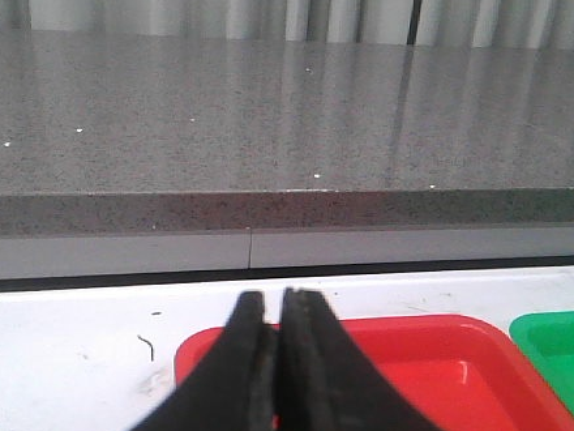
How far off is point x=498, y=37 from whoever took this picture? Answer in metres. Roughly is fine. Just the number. 1.30
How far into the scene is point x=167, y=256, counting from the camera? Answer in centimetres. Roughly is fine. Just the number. 60
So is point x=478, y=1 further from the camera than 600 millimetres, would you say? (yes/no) Yes
